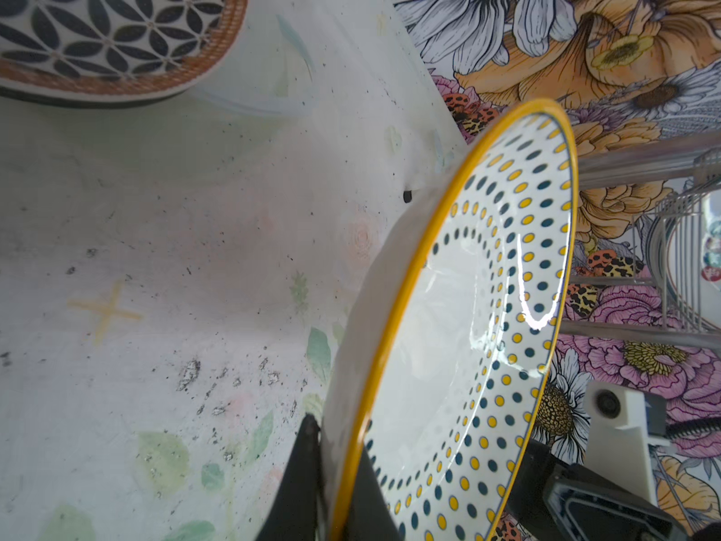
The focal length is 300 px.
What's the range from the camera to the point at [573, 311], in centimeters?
77.0 cm.
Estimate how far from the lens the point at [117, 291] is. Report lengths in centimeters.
15.1 cm.
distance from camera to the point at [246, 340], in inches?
8.6 in.
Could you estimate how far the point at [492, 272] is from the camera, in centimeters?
18.7 cm.
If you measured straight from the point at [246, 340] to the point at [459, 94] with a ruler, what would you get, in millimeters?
577 mm.
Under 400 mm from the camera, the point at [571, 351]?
No.
